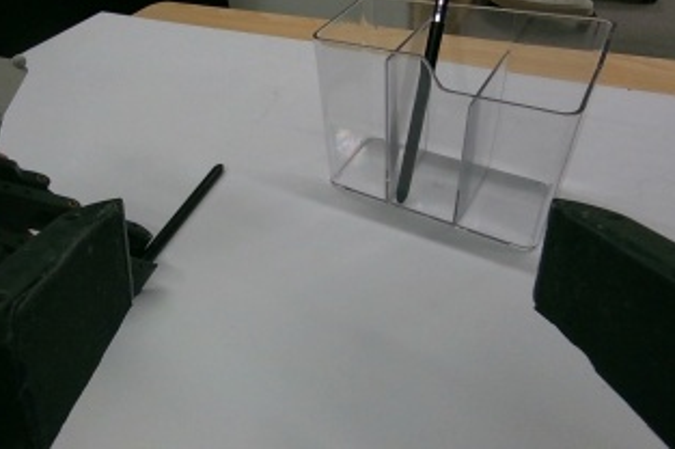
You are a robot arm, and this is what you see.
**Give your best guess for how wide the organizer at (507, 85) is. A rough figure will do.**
about 12 centimetres

